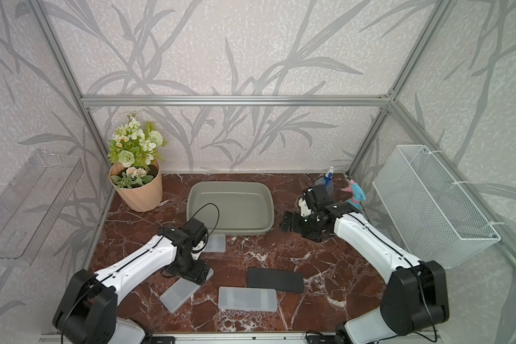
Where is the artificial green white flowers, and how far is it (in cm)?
(133, 148), 91.9 cm
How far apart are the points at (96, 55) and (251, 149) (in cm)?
70.9
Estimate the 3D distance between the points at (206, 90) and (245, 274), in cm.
70.8
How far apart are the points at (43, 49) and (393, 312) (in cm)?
115.6
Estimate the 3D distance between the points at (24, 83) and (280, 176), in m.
1.024
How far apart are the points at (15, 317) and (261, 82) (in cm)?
107.1
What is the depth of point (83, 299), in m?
0.480
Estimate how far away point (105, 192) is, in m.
1.202
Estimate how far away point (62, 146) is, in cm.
89.4
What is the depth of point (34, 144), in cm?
75.8
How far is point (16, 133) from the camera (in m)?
0.690
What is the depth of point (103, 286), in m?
0.442
